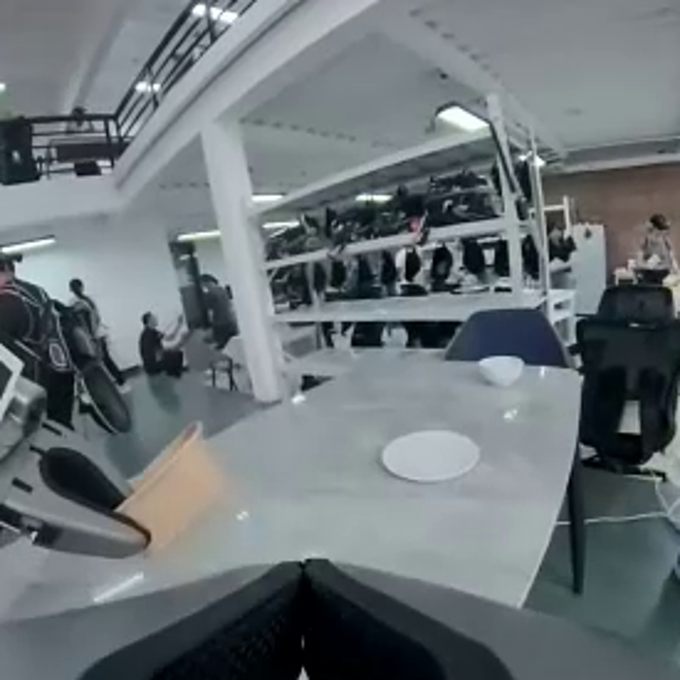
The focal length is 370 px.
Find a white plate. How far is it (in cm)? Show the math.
Location: (436, 453)
Endpoints: (382, 456), (478, 456)
Span in the image = 478 - 382 = 96 px
Real span ≈ 15.6 cm
Distance = focal length × real span / span in the image = 370 × 15.6 / 96 = 60.1 cm
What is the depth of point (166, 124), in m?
3.048
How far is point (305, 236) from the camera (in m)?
2.767
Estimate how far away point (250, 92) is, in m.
2.298
